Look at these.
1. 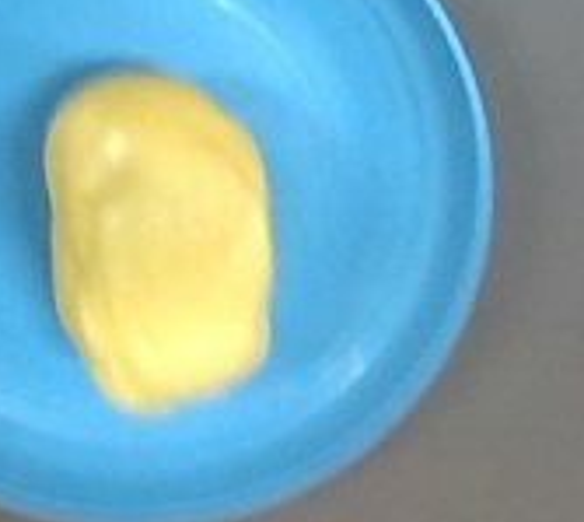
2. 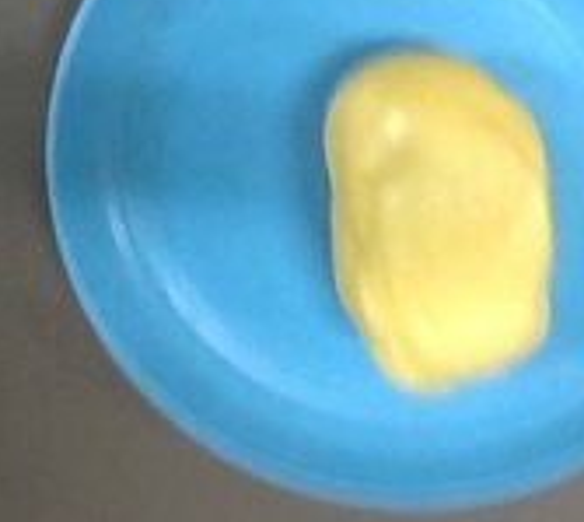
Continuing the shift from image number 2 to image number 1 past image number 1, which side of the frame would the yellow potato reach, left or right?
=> left
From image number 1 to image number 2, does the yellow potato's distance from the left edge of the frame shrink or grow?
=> grow
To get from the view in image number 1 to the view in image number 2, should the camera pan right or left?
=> left
